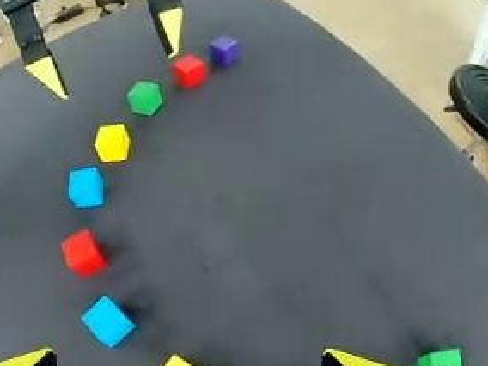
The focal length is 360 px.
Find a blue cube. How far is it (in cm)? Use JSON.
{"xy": [105, 318], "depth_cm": 29.7}
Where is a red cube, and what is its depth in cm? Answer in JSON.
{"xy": [85, 258], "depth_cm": 32.9}
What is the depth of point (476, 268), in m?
0.293
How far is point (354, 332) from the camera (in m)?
0.289
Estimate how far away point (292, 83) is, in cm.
44.8
